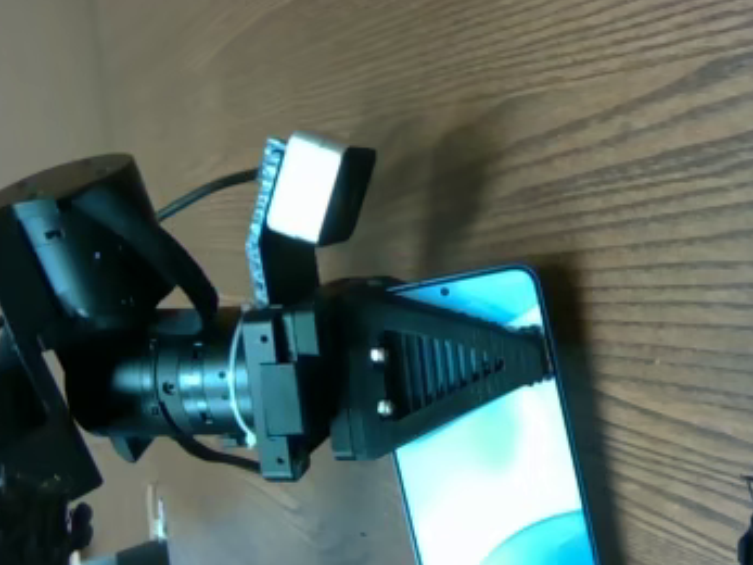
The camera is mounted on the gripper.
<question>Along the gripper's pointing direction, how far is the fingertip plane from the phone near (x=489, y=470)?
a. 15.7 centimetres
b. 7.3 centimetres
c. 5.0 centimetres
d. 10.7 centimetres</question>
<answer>a.</answer>
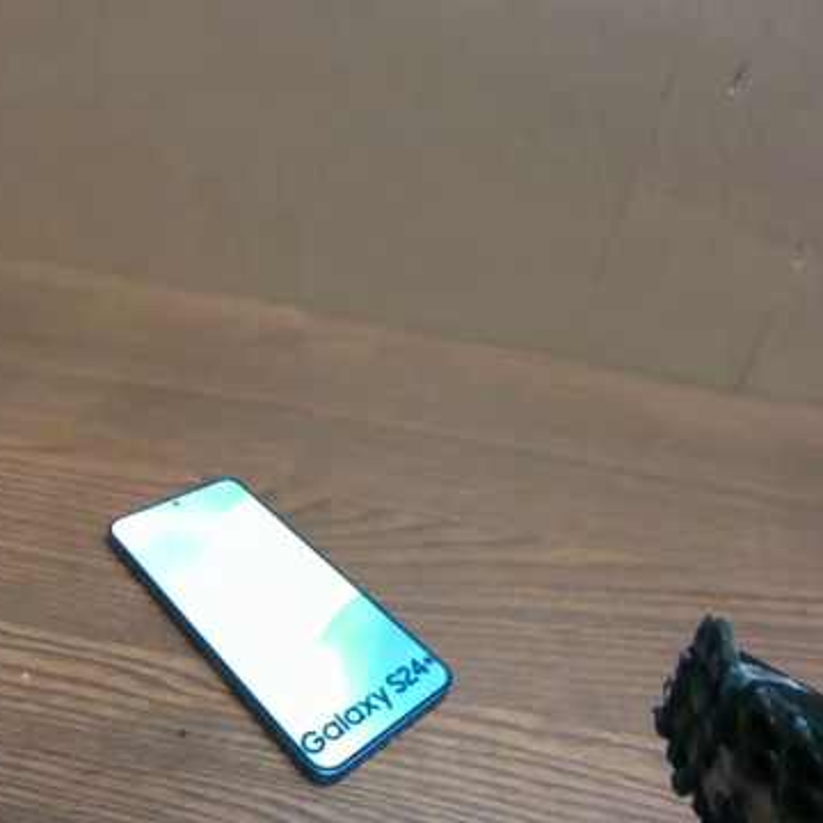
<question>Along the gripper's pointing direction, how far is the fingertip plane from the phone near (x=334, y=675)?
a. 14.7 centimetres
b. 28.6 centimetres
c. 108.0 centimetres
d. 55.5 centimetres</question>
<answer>a.</answer>
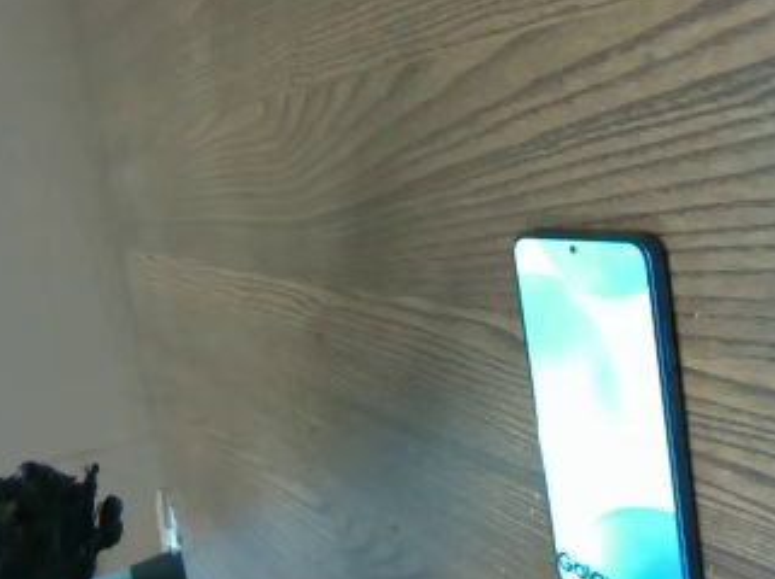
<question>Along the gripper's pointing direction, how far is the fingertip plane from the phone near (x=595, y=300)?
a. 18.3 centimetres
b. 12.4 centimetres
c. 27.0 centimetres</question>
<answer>a.</answer>
